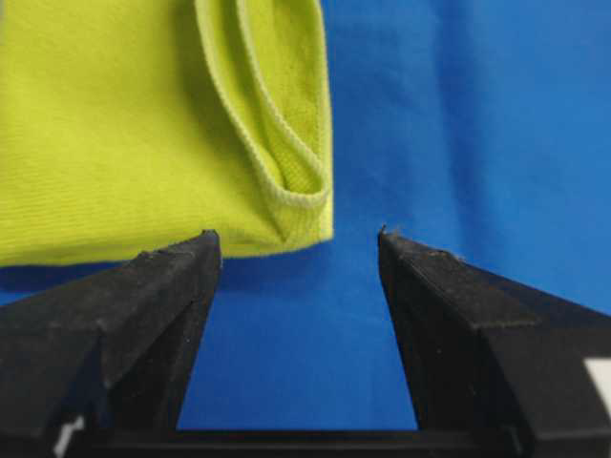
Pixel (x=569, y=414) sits 6.4 centimeters from the camera.
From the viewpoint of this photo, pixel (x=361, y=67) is 25.0 centimeters away.
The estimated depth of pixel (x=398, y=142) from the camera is 24.3 centimeters.
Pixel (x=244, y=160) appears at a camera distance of 22.0 centimeters.
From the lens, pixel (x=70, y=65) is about 24.2 centimeters away.
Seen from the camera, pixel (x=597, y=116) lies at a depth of 24.2 centimeters.
